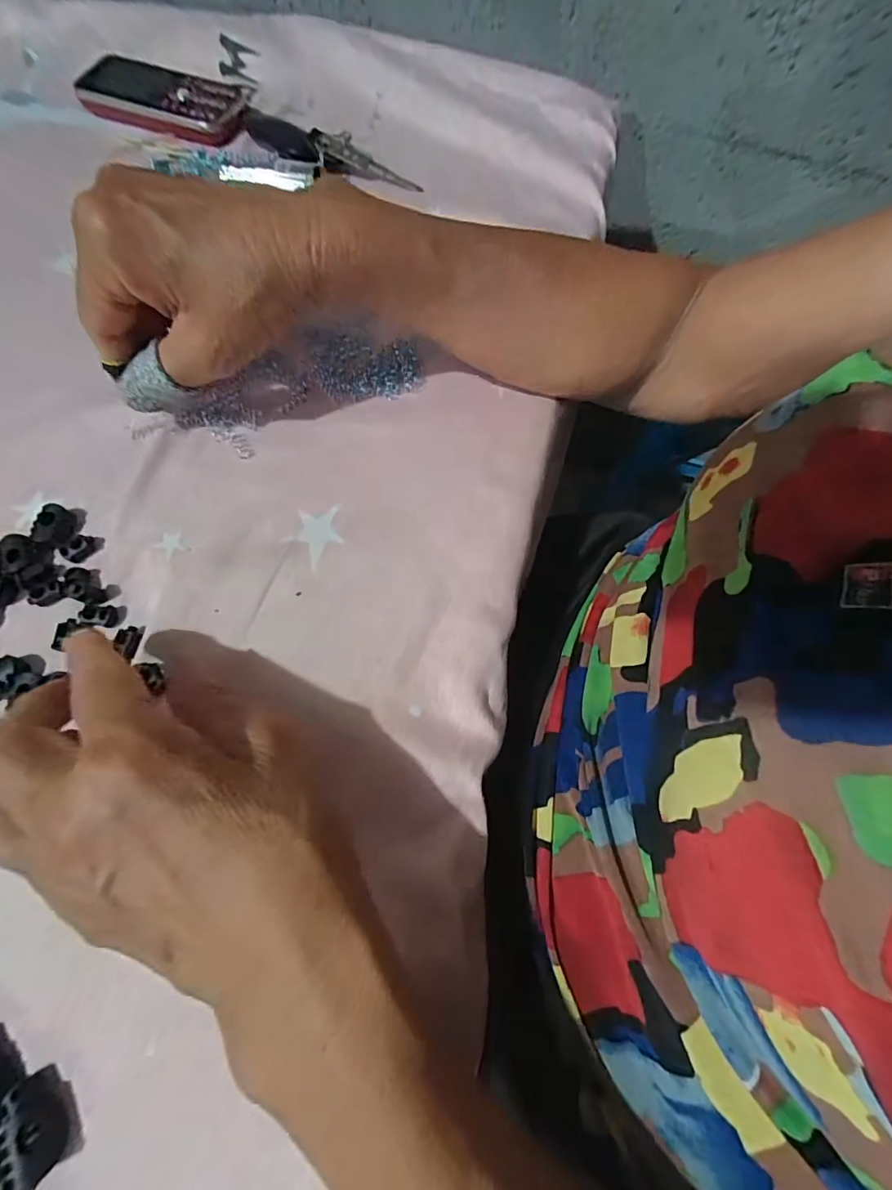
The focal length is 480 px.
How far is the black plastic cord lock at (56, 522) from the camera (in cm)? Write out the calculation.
Opposite edges: (31, 525), (77, 525)
Actual size: about 2.3 cm
Apparent size = 77 - 31 = 46 px
Distance from the camera = focal length * actual size / apparent size = 480 * 2.3 / 46 = 24.0 cm
